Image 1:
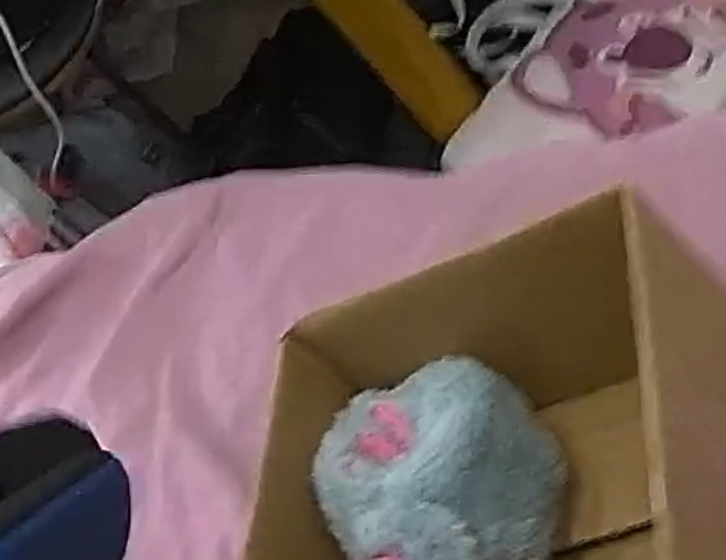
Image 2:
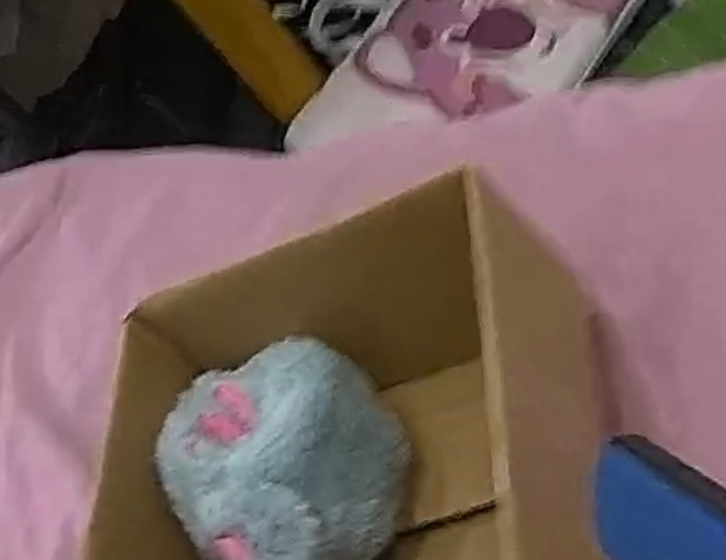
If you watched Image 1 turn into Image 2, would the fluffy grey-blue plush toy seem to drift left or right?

Left

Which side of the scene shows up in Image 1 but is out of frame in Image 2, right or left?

Left

